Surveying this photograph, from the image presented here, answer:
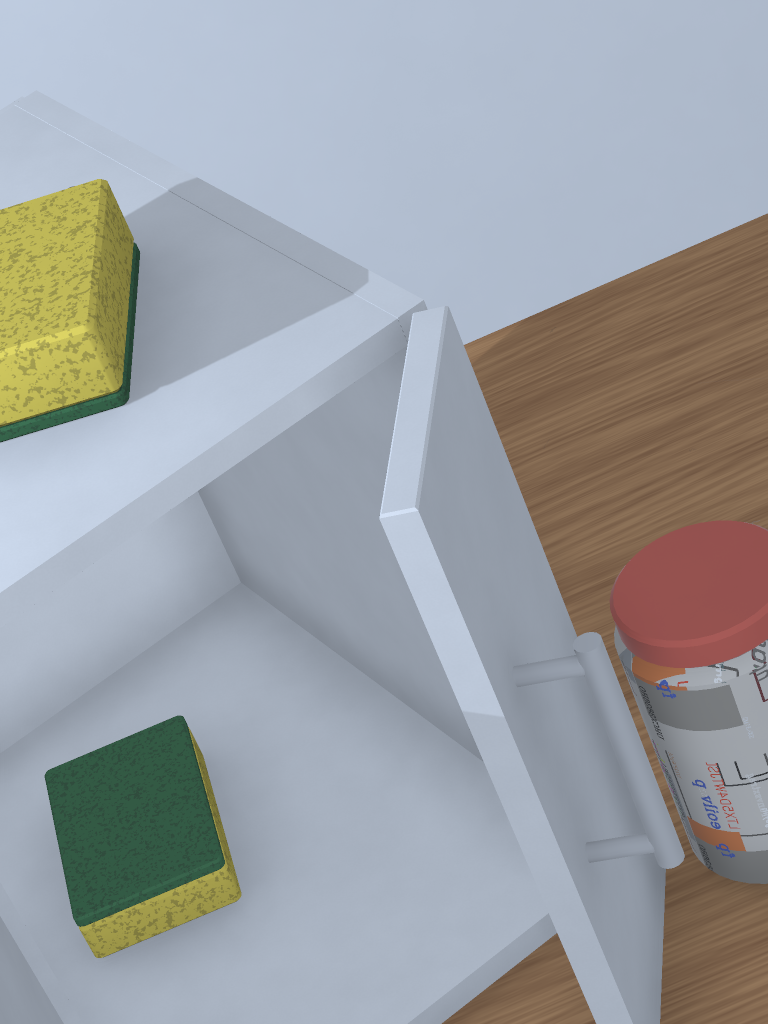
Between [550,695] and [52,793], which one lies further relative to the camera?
[52,793]

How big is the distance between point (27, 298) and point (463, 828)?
0.34 m

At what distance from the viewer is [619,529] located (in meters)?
1.44

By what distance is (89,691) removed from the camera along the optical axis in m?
1.46

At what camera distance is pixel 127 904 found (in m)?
1.29

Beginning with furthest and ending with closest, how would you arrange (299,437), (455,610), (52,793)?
(52,793), (299,437), (455,610)

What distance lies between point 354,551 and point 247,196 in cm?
47.1

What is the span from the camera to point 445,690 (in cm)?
130.4

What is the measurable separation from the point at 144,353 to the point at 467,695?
0.19 meters

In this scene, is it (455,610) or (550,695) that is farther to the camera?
(550,695)

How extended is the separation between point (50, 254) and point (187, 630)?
0.39 metres

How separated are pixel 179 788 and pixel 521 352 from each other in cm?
37.3

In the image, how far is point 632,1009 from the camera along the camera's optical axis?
1137 mm

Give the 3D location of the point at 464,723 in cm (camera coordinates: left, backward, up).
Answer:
(-3.6, -131.0, -9.5)

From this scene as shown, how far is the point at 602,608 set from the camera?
1397 millimetres

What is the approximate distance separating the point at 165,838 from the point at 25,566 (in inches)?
12.10

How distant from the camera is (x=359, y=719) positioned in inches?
54.07

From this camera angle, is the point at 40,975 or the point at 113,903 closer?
the point at 40,975

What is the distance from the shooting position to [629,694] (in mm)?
1343

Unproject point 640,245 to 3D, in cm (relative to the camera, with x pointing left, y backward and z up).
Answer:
(-15.8, -179.5, 16.4)

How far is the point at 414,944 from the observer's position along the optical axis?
1.25 metres

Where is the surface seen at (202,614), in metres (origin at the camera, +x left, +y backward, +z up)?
(0.092, -1.479, -0.052)

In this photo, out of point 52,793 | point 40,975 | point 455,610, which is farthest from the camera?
point 52,793
